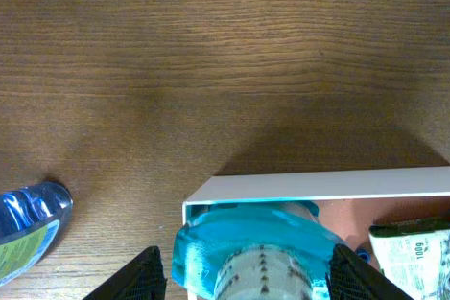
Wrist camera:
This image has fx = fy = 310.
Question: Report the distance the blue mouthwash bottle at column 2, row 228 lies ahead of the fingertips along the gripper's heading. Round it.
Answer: roughly 8cm

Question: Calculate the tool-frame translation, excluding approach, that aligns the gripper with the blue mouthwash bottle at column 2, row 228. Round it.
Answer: 15cm to the left, 6cm down

